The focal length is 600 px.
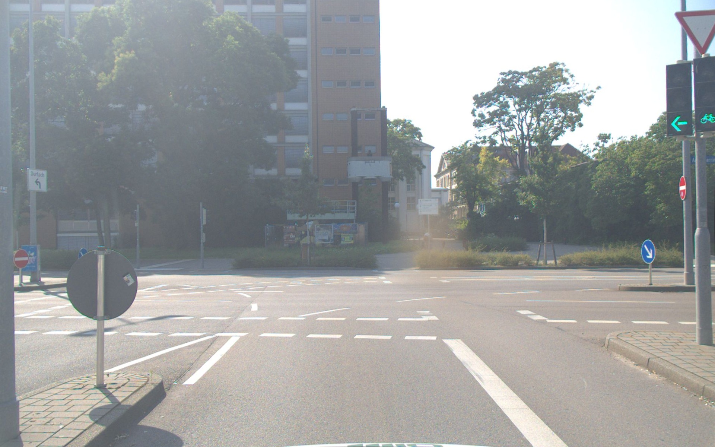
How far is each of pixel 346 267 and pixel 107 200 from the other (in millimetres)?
19570

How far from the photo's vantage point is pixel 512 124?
202ft

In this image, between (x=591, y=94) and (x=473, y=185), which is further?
(x=473, y=185)

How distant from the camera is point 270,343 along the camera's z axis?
813 centimetres

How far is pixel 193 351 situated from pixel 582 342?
4973 mm

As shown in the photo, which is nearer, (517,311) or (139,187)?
(517,311)

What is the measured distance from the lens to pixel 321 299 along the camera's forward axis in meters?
14.2

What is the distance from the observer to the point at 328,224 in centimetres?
4112

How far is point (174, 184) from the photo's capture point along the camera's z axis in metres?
40.9

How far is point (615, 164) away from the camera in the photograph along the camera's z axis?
36.1m

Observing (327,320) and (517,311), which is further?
(517,311)

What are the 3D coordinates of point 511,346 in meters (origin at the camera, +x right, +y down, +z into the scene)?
(1.87, 1.52, 7.59)

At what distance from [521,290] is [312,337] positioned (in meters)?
8.69

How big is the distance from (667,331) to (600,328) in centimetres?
128

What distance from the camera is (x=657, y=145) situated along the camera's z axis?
110 ft

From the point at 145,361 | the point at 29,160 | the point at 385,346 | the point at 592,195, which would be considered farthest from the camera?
the point at 29,160

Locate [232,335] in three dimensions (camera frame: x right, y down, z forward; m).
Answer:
(-1.90, 1.61, 8.77)

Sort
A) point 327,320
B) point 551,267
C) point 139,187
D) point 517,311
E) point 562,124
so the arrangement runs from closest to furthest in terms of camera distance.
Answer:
point 327,320 → point 517,311 → point 551,267 → point 139,187 → point 562,124

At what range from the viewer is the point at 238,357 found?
7.39 metres

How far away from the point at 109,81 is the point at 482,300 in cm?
3442

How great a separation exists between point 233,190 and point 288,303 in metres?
41.1

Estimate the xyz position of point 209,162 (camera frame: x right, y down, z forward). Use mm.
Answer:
(-11324, -4041, 44221)

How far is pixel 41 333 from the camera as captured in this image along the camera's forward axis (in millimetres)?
9316
